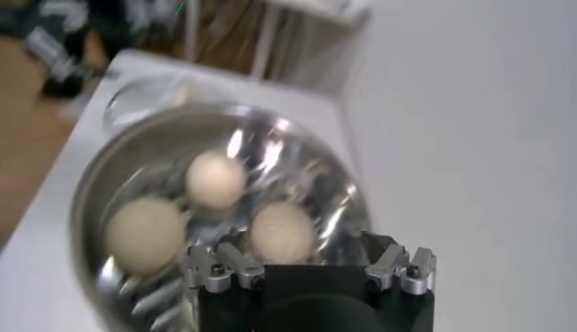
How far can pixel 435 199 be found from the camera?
0.485 metres

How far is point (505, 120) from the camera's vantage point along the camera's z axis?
39.0 centimetres

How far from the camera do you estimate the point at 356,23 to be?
0.870m

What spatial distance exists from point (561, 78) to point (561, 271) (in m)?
0.210

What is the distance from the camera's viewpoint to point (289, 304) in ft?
0.433

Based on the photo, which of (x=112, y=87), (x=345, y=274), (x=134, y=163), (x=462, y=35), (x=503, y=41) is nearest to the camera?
(x=345, y=274)

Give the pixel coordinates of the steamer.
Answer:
(344, 204)

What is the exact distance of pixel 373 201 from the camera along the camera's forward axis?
2.152ft

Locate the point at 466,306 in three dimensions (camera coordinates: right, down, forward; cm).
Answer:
(23.6, 18.5, 40.1)

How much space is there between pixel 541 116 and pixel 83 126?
723 mm

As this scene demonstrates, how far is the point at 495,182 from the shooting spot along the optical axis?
39.1 centimetres

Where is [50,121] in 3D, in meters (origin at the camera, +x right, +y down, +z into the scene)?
(-1.163, -0.231, 1.425)

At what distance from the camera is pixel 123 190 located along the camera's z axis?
33.2cm

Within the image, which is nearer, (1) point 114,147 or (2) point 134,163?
(1) point 114,147

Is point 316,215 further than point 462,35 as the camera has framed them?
No

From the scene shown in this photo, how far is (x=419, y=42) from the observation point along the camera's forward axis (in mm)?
586

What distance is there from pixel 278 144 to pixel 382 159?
320mm

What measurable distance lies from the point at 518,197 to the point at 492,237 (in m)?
0.061
